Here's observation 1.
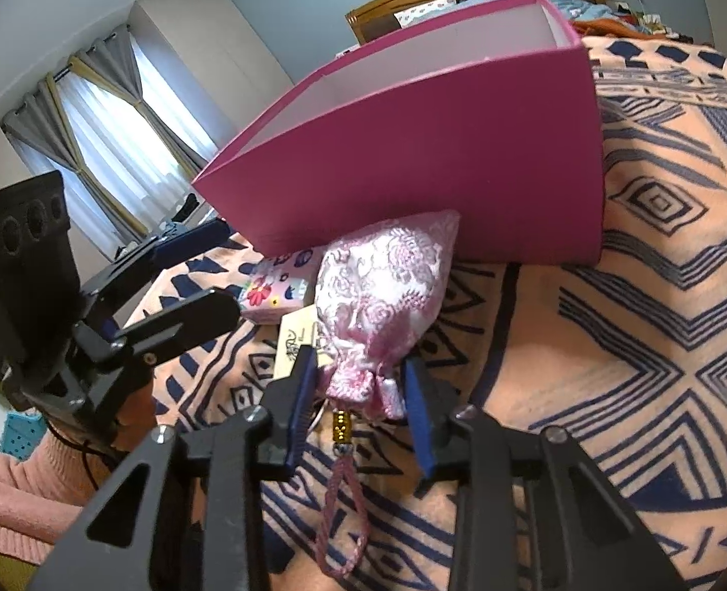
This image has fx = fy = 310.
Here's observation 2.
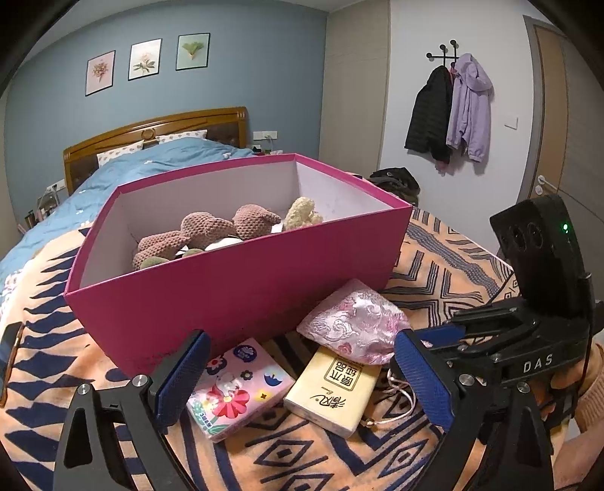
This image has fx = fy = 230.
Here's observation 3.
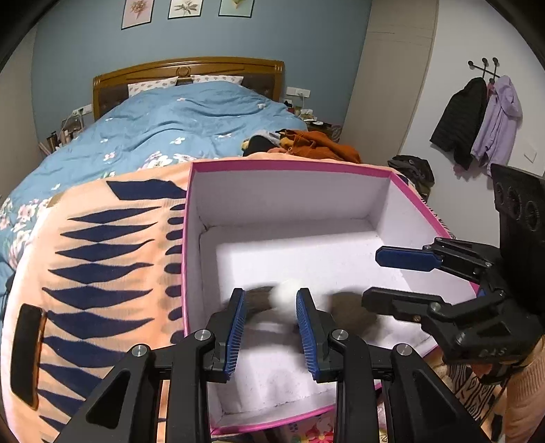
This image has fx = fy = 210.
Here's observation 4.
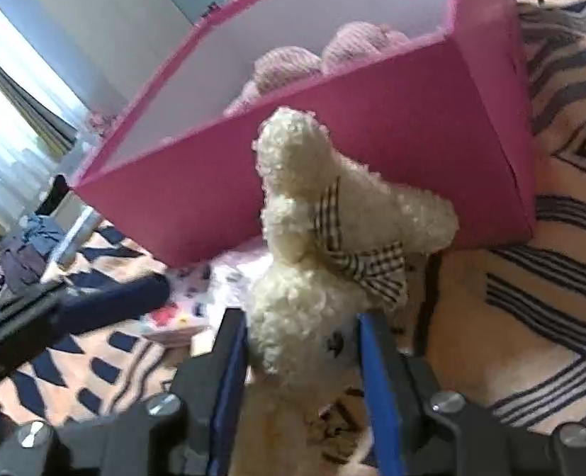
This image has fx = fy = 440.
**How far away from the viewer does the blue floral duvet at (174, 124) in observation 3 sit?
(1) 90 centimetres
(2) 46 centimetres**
(1) 90 centimetres

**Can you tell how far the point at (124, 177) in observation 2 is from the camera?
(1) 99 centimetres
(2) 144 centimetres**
(1) 99 centimetres

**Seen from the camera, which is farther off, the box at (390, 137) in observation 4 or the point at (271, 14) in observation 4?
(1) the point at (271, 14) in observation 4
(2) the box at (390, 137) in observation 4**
(1) the point at (271, 14) in observation 4

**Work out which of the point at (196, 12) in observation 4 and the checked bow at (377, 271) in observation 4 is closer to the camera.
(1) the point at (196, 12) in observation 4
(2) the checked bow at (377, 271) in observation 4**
(2) the checked bow at (377, 271) in observation 4

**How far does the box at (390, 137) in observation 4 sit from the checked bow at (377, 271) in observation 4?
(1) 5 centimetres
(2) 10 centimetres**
(1) 5 centimetres

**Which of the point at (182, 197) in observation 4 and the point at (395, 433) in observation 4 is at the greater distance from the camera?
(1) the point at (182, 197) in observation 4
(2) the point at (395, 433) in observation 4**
(1) the point at (182, 197) in observation 4

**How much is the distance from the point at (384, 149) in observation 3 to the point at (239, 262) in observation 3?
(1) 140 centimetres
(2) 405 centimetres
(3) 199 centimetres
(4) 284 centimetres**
(3) 199 centimetres

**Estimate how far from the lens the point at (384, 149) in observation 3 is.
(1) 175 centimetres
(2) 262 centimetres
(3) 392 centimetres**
(1) 175 centimetres

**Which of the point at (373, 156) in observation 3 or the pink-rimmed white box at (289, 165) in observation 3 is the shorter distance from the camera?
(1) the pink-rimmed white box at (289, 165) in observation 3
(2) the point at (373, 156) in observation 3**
(1) the pink-rimmed white box at (289, 165) in observation 3

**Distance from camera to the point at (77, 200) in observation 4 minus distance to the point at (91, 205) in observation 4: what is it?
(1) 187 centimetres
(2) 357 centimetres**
(1) 187 centimetres

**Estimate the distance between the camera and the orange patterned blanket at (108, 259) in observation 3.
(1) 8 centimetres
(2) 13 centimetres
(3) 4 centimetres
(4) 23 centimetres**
(4) 23 centimetres

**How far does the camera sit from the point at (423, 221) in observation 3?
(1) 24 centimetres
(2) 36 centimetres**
(1) 24 centimetres

